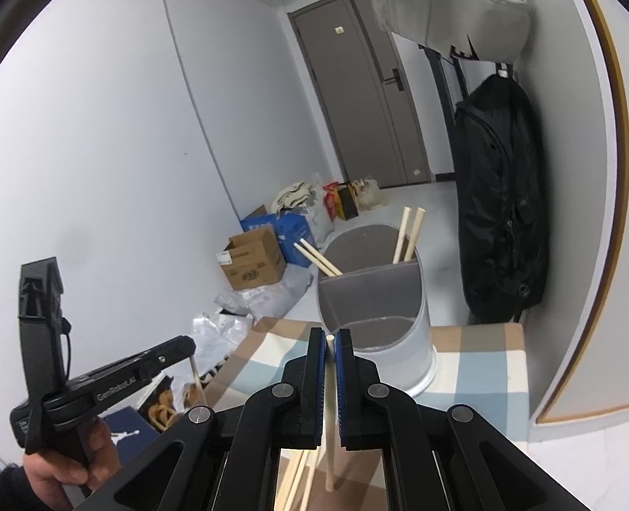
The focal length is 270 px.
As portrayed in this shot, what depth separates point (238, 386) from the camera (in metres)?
0.36

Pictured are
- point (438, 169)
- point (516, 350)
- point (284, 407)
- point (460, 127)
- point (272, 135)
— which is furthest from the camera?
point (438, 169)

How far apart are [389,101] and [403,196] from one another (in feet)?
2.87

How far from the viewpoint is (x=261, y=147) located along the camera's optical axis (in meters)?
1.66

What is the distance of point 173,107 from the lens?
105.3cm

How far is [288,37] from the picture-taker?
6.343 feet

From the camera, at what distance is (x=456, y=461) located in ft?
0.15

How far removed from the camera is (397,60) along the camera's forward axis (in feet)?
5.81

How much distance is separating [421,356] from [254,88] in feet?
6.33

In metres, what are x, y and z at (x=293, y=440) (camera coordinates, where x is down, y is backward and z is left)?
(0.051, -0.062, 0.007)

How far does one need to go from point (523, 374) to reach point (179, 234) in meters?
1.25

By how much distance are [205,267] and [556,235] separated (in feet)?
4.26

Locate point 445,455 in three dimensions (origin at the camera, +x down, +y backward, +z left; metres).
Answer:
(0.054, -0.051, -0.035)

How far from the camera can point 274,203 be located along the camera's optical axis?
1.59m

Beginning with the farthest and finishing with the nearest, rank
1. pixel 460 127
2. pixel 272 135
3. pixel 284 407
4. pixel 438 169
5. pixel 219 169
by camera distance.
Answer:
pixel 438 169, pixel 272 135, pixel 219 169, pixel 460 127, pixel 284 407

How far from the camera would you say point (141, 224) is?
0.94m

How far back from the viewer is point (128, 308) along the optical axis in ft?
2.84

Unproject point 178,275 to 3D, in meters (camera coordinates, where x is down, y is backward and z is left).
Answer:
(0.085, -1.089, 0.604)

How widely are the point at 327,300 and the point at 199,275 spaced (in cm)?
106.2

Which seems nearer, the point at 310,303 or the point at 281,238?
the point at 310,303

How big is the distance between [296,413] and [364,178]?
2636 millimetres

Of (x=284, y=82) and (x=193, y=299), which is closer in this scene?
(x=193, y=299)

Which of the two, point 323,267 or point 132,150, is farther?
point 132,150
